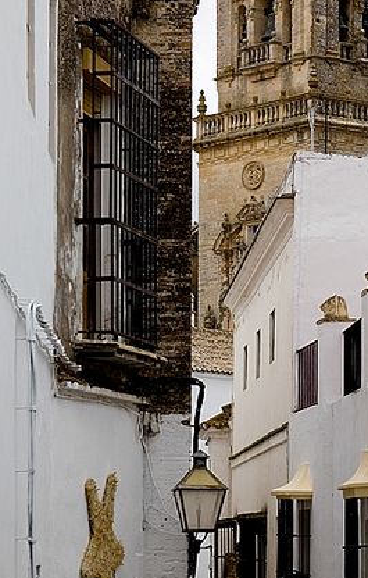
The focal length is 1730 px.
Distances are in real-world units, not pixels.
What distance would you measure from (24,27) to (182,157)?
15.8 feet

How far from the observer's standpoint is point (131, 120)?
13.3m

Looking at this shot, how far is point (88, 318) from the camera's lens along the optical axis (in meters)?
12.8

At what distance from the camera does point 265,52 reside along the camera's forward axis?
5207cm

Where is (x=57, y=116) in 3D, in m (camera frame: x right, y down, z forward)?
(-0.85, -1.16, 11.83)

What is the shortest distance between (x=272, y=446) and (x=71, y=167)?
1022cm

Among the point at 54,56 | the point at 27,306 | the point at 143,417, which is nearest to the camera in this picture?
the point at 27,306

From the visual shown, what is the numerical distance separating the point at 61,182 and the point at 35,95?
1635mm

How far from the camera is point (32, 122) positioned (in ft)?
32.9

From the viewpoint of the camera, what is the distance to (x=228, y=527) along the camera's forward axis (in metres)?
27.4

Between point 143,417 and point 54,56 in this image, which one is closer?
point 54,56

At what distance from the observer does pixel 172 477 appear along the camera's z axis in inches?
545

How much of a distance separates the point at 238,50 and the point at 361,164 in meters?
32.3

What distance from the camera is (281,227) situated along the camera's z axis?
21883 mm

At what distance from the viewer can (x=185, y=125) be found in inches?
562

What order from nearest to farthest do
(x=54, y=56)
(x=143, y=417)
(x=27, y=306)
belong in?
(x=27, y=306), (x=54, y=56), (x=143, y=417)

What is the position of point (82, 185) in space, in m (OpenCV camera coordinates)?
(-0.74, -0.75, 12.82)

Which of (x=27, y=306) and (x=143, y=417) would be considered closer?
(x=27, y=306)

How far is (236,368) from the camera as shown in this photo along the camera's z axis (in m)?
28.8

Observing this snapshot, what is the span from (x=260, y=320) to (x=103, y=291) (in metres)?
12.2

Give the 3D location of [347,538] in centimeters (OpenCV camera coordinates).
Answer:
(139, 211, 1460)

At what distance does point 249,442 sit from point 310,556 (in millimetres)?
8155

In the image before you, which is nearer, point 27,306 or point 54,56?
point 27,306
